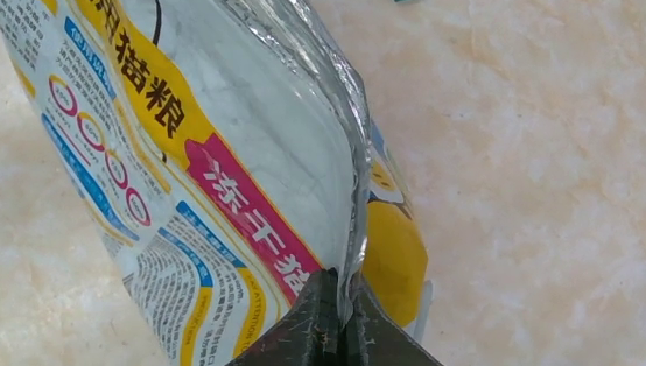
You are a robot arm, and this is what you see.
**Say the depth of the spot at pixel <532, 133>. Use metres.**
around 0.434 m

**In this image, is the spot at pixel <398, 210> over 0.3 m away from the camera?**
no

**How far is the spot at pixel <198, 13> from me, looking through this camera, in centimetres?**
around 13.7 cm

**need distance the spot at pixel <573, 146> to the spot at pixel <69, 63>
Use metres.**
around 0.399 m

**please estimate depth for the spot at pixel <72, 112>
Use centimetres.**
around 21.8 cm

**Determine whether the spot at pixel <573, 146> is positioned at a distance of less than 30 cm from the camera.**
no

